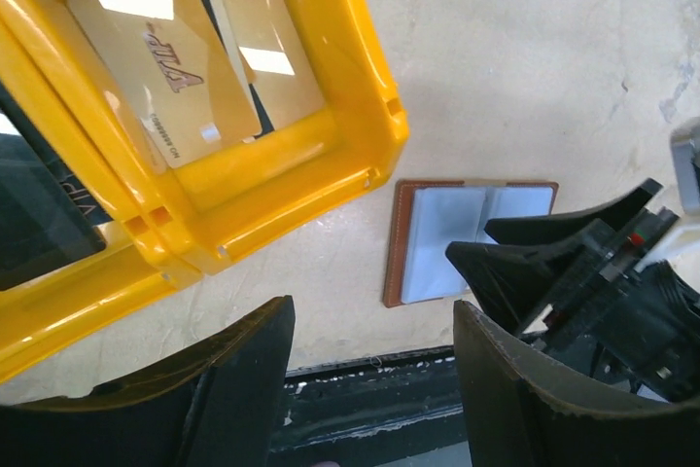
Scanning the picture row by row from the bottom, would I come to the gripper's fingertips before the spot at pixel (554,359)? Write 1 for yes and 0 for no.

0

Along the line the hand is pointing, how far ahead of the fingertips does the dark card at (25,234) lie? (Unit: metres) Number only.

0.06

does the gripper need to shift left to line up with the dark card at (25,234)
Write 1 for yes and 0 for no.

1

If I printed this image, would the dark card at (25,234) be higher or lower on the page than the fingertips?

higher

